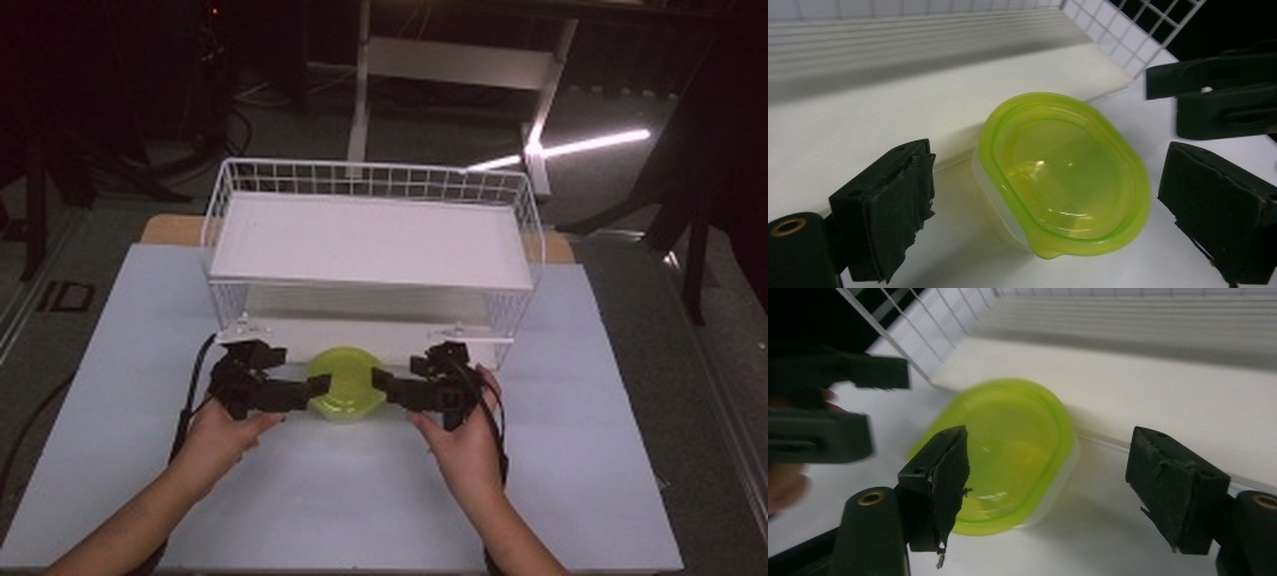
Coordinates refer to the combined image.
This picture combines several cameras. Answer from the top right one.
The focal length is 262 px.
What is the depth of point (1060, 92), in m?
0.27
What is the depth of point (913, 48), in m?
0.22
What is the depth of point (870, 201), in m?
0.07
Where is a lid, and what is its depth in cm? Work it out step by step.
Location: (1064, 175)
Endpoints: (1011, 99), (1112, 251)
Size in pixels = √((1112 - 1011)² + (251 - 99)²) = 182 px
Real size ≈ 10.1 cm
Depth = focal length × real size / size in pixels = 262 × 10.1 / 182 = 14.5 cm
